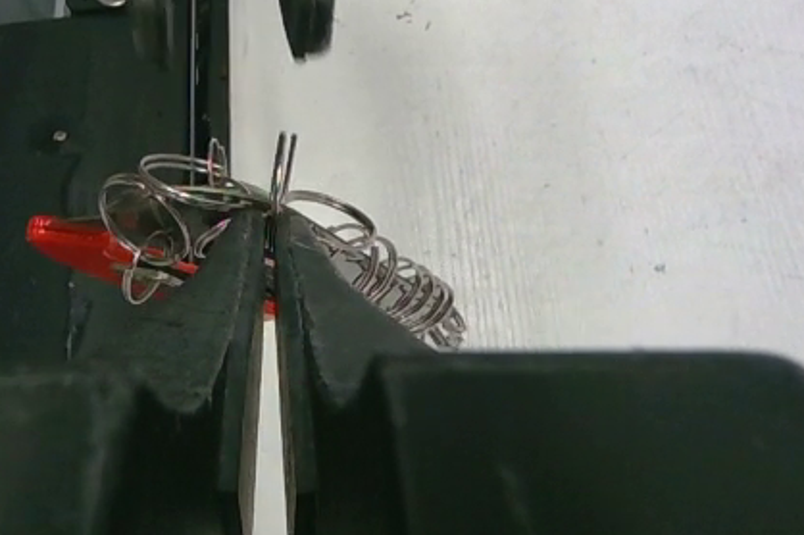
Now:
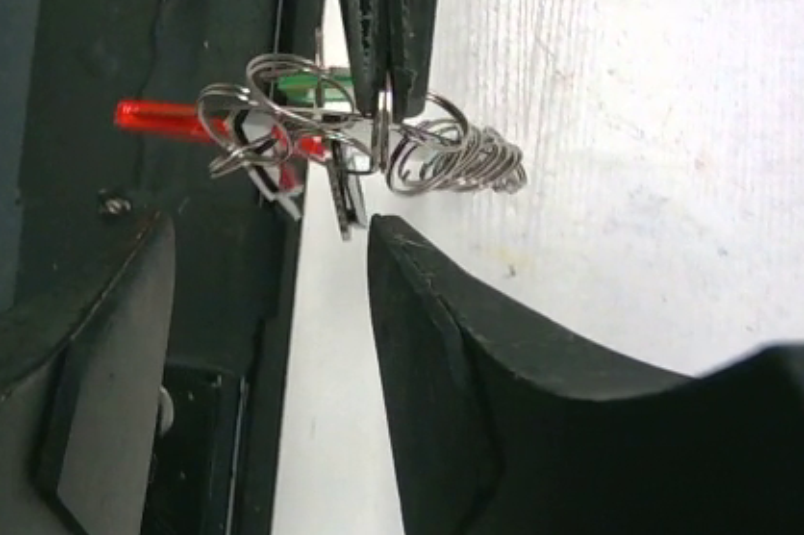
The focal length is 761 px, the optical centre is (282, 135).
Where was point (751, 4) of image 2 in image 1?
[644, 281]
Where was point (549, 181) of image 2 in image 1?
hidden
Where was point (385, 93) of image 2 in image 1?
moved
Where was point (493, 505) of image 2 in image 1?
on the gripper
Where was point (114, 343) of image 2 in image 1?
on the gripper
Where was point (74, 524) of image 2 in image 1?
on the gripper
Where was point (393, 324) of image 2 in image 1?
on the gripper
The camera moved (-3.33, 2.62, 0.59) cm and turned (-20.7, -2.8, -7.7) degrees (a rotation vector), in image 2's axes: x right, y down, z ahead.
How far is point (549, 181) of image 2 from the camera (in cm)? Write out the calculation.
Match in image 1: hidden, so can't triangulate
Estimated depth ~ 38.0 cm
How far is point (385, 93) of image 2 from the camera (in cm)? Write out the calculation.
Match in image 1: it moved, so can't triangulate
Estimated depth ~ 14.1 cm
